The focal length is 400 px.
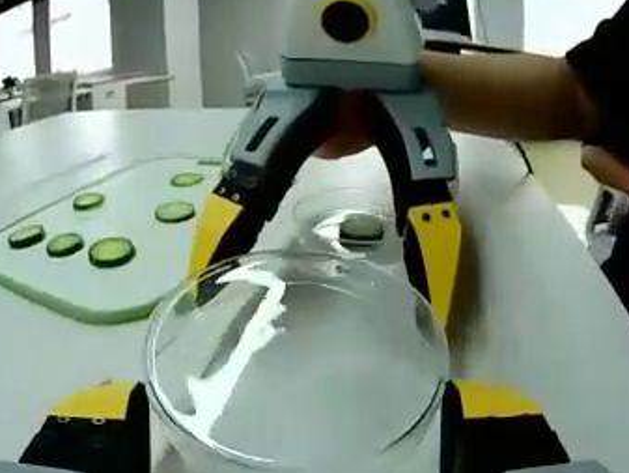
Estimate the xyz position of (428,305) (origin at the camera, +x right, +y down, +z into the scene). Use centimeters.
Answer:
(4.3, 2.7, 14.4)

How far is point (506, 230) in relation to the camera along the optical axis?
0.287 m

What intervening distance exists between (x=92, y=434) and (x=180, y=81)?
4.686 m

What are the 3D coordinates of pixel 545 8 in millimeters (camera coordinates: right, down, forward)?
(2880, -2644, 3593)

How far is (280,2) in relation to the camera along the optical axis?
14.343ft

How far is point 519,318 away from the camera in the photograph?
0.190m

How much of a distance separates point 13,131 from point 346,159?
0.933 metres

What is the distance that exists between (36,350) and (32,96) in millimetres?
2872

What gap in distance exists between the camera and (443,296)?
14.5cm

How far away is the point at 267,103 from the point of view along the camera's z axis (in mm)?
209

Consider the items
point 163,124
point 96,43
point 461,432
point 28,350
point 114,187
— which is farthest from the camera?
point 96,43

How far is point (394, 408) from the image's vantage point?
117mm

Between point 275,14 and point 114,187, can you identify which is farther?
point 275,14

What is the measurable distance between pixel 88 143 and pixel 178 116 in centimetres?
25.5

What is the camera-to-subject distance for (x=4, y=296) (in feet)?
0.629

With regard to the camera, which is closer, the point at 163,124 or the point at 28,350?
the point at 28,350

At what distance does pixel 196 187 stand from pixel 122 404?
0.294 m

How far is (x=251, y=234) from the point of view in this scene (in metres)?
0.187

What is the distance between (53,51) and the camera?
4.570 meters

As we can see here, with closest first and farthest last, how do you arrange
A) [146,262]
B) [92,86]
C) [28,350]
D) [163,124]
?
[28,350], [146,262], [163,124], [92,86]

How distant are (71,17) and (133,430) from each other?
20.858 feet

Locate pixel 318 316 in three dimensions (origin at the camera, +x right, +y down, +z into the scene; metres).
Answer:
(0.002, 0.033, 0.160)

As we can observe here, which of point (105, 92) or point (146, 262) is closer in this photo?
point (146, 262)
